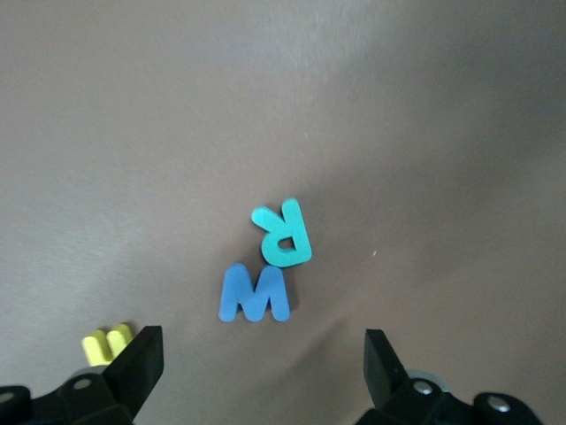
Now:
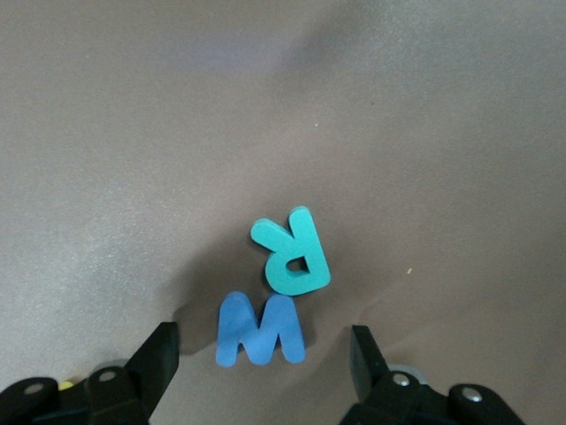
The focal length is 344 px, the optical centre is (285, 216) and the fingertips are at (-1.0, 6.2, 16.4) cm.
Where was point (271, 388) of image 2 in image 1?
[262, 342]
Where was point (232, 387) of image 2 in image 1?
[230, 340]
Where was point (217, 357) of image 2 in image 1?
[220, 314]
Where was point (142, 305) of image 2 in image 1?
[162, 270]
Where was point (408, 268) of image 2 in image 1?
[373, 251]
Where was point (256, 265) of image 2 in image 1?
[254, 241]
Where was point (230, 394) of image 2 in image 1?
[228, 346]
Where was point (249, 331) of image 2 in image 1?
[246, 294]
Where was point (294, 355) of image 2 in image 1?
[281, 315]
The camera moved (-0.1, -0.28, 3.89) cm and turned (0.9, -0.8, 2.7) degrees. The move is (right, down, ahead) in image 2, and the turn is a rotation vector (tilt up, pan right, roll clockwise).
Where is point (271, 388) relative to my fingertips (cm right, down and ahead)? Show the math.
In image 1: (262, 342)
Lens distortion: small
Corrected for the turn = (262, 342) rotated by (-0.9, 0.8, -2.7) degrees = (273, 349)
Shift in y = 349 - 388 = -39 px
Pixels from centre = 349 - 216 = 133 px
Depth = (focal length * move down - pixels from centre * move ahead) / shift = (344 * (-0.28) - 133 * 3.89) / (-39) = (-96.32 - 517.37) / (-39) = -613.69 / (-39) = 15.7 cm
Right of the camera = (x - centre x) * depth / focal length = (271 - 285) * 15.7 / 344 = -0.6 cm
Down from the camera = (y - centre y) * depth / focal length = (388 - 216) * 15.7 / 344 = 7.9 cm
From the fingertips = (right, down, depth) - fingertips = (-0.6, 7.9, 15.7) - (-1.0, 6.2, 16.4) = (0.4, 1.7, -0.7) cm
Would closing now pinch that exact spot? maybe
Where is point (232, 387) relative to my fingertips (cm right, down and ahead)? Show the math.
In image 1: (230, 340)
Lens distortion: small
Corrected for the turn = (230, 340) rotated by (-0.9, 0.8, -2.7) degrees = (241, 348)
Shift in y = 348 - 387 = -39 px
Pixels from centre = 348 - 216 = 132 px
Depth = (focal length * move down - pixels from centre * move ahead) / shift = (344 * (-0.28) - 132 * 3.89) / (-39) = (-96.32 - 513.48) / (-39) = -609.8 / (-39) = 15.6 cm
Right of the camera = (x - centre x) * depth / focal length = (232 - 285) * 15.6 / 344 = -2.4 cm
Down from the camera = (y - centre y) * depth / focal length = (387 - 216) * 15.6 / 344 = 7.8 cm
From the fingertips = (right, down, depth) - fingertips = (-2.4, 7.8, 15.6) - (-1.0, 6.2, 16.4) = (-1.4, 1.6, -0.8) cm
Would closing now pinch that exact spot? maybe
